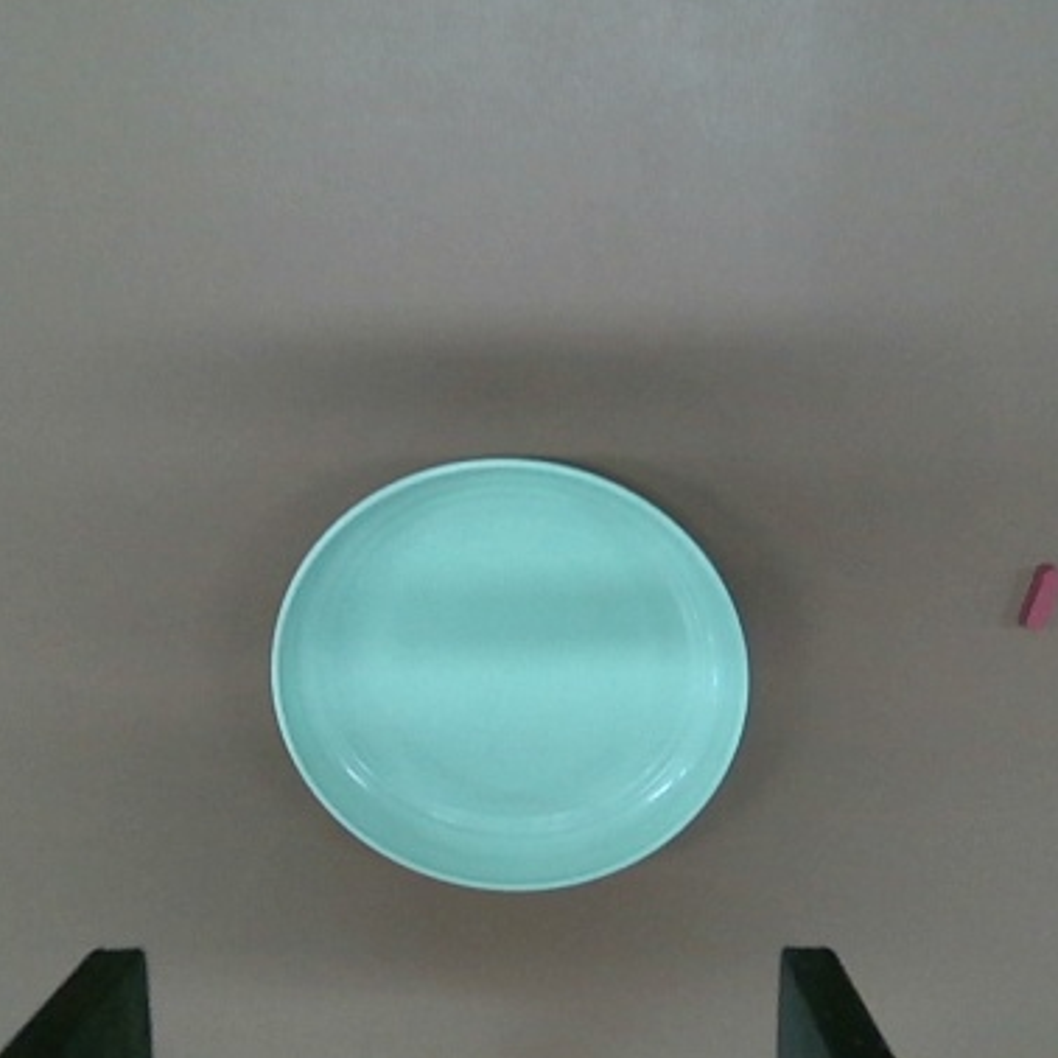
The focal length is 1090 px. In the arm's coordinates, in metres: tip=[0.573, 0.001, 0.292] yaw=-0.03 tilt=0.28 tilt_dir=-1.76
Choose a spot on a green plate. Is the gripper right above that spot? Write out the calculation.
Green plate: pixel (510, 664)
Where the gripper would land: (538, 470)
Error right in the picture ≈ -0.014 m
Error up in the picture ≈ -0.091 m
Picture right, in the arm's axes = (cos(yaw), sin(yaw)) = (cos(-0.03), sin(-0.03)) = (1.000, -0.030)
Picture up, in the arm's axes = (-sin(yaw), cos(yaw)) = (0.030, 1.000)
Move = error right × picture right + error up × picture up = -0.014 × (1.000, -0.030) + (-0.091) × (0.030, 1.000) = (-0.017, -0.091) m
New position = tip + move = (0.573, 0.001) + (-0.017, -0.091) = (0.556, -0.090) m
Distance to move = √((-0.017)² + (-0.091)²) = 0.093 m
Lined up (within 0.02 m)? 0.093 ≥ 0.02, so no
